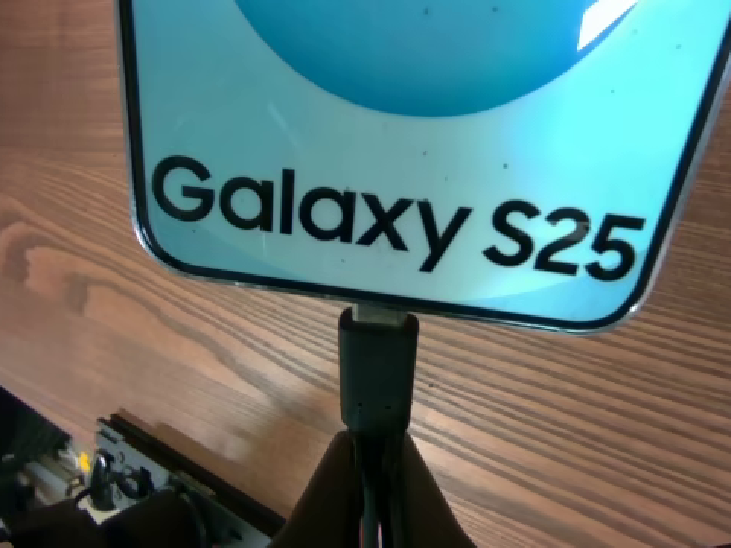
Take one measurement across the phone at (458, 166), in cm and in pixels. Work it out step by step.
True size ≈ 7.0 cm
Opposite edges: (130, 166), (696, 166)
Size in pixels = 696 - 130 = 566 px
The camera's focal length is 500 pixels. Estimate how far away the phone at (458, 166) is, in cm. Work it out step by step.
Distance from the camera = focal length * true size / size in pixels = 500 * 7.0 / 566 = 6.2 cm
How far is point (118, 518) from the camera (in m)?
0.367
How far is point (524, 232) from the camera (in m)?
0.062
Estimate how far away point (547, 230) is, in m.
0.062
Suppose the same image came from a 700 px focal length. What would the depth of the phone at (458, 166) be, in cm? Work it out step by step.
Distance from the camera = focal length * true size / size in pixels = 700 * 7.0 / 566 = 8.7 cm
